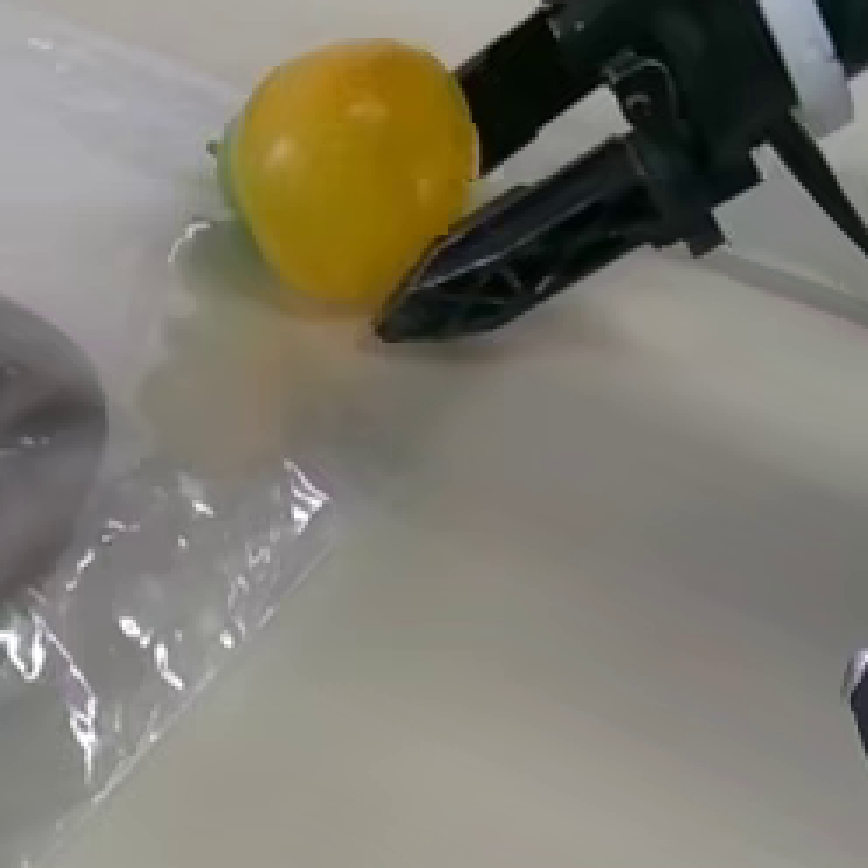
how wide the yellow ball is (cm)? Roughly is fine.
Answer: 6 centimeters.
